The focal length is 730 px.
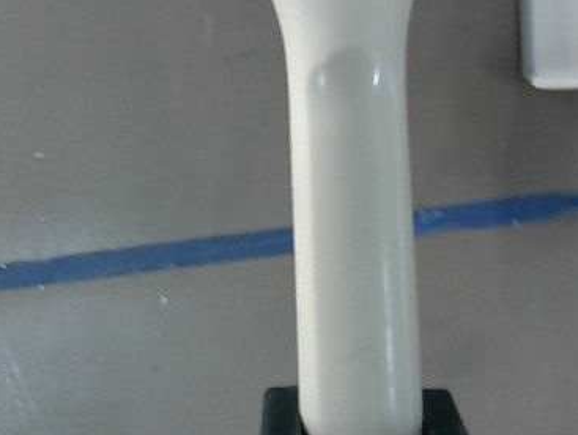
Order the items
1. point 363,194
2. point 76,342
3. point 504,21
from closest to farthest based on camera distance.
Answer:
point 363,194 → point 504,21 → point 76,342

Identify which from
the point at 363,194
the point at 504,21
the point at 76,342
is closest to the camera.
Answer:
the point at 363,194

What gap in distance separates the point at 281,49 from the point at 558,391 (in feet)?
0.525

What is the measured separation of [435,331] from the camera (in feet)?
0.880

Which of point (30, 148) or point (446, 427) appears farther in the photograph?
point (30, 148)

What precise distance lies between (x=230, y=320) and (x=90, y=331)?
54 mm

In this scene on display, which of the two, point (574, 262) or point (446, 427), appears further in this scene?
point (574, 262)

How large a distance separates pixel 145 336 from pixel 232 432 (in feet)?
0.158

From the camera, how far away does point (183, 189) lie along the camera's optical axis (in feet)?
0.897

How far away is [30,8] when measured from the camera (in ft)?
0.900

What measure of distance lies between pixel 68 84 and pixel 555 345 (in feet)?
0.669

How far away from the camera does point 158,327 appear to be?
0.910 ft

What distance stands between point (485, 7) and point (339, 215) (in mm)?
154

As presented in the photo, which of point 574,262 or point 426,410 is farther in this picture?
point 574,262

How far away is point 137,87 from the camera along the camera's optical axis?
273mm

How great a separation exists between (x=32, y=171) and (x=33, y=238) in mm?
26

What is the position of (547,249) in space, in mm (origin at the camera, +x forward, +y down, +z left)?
(263, 12, -93)

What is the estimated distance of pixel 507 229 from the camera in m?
0.264

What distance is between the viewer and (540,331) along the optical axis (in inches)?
10.43

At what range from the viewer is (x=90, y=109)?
0.275 meters

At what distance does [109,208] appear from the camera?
276 mm

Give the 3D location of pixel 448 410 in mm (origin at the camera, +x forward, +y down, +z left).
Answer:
(147, 38, -32)

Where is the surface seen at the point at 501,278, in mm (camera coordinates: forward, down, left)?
(265, 22, -77)
